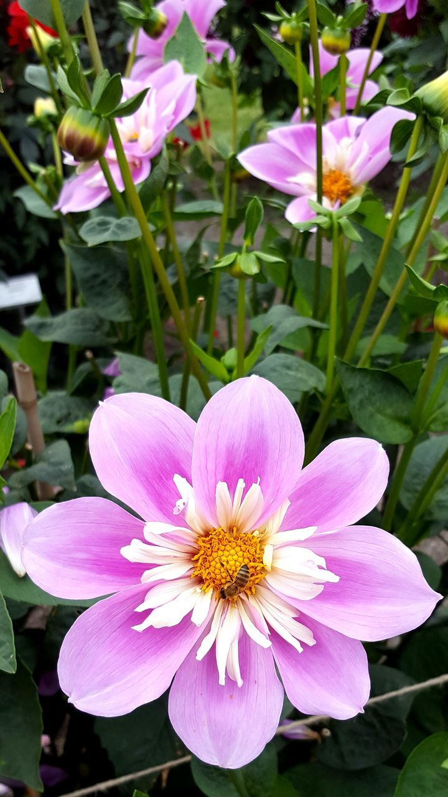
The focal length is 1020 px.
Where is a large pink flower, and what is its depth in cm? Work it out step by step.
Pixel: (205, 551)
Edges: (45, 510), (422, 622)
Apparent size = sqrt((422 - 45)^2 + (622 - 510)^2) = 393 px
Real size: about 10.2 cm
Depth = focal length * real size / apparent size = 1020 * 10.2 / 393 = 26.5 cm
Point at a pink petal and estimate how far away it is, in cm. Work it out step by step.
Pixel: (247, 444)
Edges: (215, 524), (266, 381)
Apparent size = sqrt((266 - 215)^2 + (524 - 381)^2) = 152 px
Real size: about 4.0 cm
Depth = focal length * real size / apparent size = 1020 * 4.0 / 152 = 26.8 cm
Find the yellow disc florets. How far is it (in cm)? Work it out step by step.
Pixel: (229, 558)
Edges: (193, 560), (262, 556)
Apparent size = sqrt((262 - 193)^2 + (560 - 556)^2) = 69 px
Real size: about 1.9 cm
Depth = focal length * real size / apparent size = 1020 * 1.9 / 69 = 28.1 cm
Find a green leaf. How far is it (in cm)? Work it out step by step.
Pixel: (370, 726)
Edges: (337, 768), (409, 676)
Apparent size = sqrt((409 - 337)^2 + (768 - 676)^2) = 117 px
Real size: about 4.1 cm
Depth = focal length * real size / apparent size = 1020 * 4.1 / 117 = 35.7 cm
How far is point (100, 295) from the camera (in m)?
0.404
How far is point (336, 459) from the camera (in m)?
0.268
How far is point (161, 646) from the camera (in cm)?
26.5
